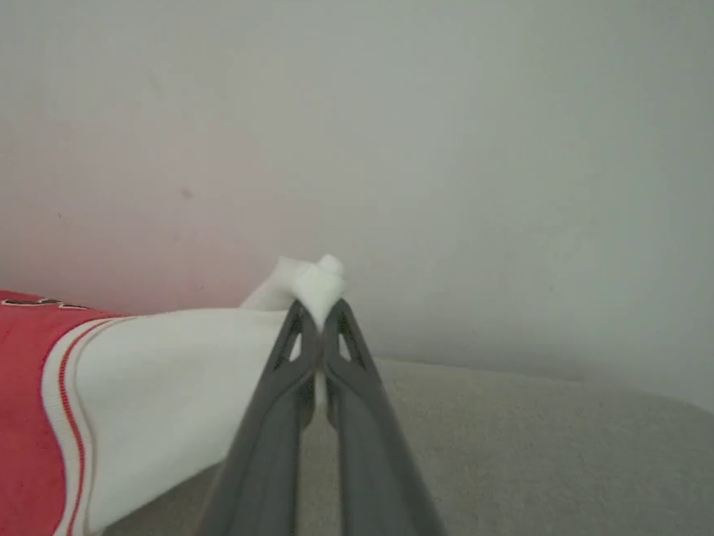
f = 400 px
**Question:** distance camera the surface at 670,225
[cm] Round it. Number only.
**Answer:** 31

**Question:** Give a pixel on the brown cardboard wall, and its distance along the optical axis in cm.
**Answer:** no brown cardboard wall in this image

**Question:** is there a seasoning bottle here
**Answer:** no

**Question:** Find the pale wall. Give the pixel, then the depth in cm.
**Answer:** 538,127, 28 centimeters

